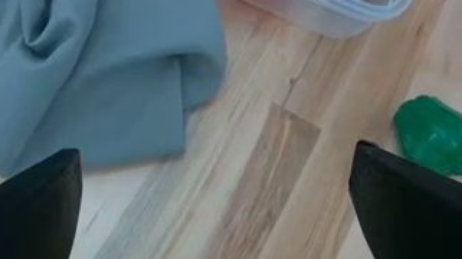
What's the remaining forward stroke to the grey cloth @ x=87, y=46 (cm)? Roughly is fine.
19 cm ahead.
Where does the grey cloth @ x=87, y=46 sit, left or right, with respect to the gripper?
For the grey cloth @ x=87, y=46, it's left.
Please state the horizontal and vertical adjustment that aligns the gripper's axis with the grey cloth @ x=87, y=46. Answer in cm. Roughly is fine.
Move 6 cm to the left and 2 cm down.
